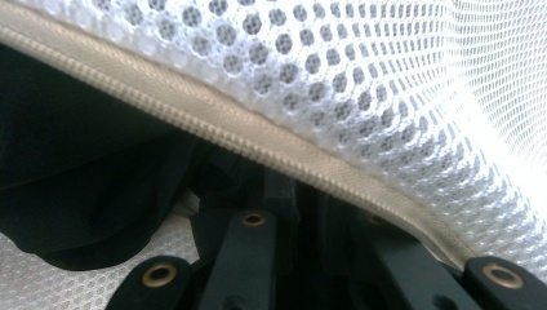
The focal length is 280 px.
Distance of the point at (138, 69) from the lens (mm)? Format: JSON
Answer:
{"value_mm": 50}
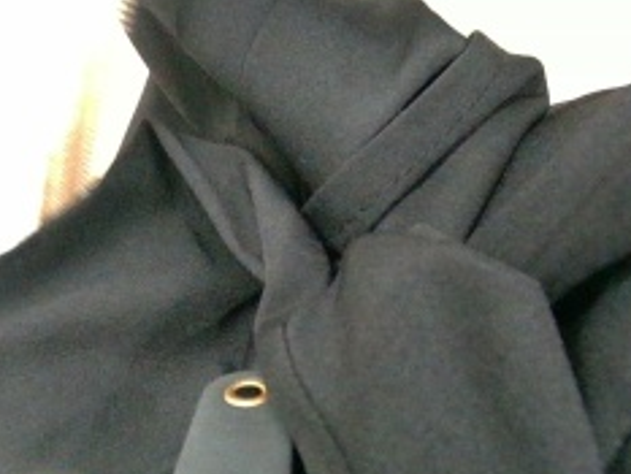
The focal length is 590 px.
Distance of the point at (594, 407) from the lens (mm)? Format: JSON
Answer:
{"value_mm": 65}
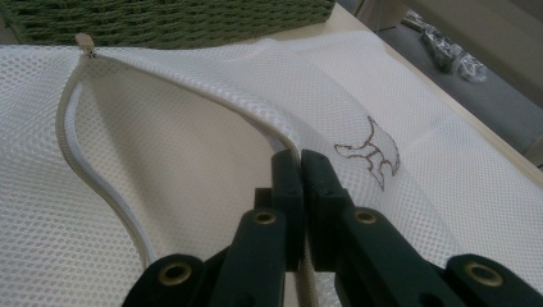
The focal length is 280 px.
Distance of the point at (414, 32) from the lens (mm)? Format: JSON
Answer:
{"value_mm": 1953}
